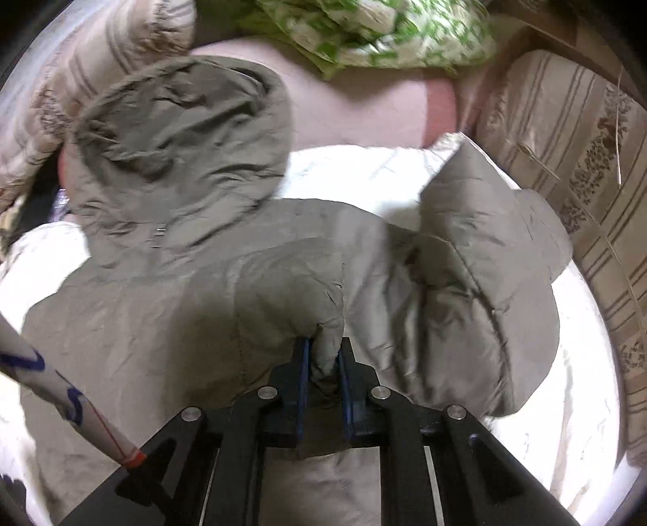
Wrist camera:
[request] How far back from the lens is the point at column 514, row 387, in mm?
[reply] 101mm
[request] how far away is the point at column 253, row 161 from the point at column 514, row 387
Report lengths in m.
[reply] 0.278m
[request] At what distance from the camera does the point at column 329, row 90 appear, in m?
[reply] 0.291m
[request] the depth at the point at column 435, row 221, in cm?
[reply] 16.1cm
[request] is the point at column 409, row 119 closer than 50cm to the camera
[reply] yes
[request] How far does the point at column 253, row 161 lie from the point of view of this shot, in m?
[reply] 0.219m
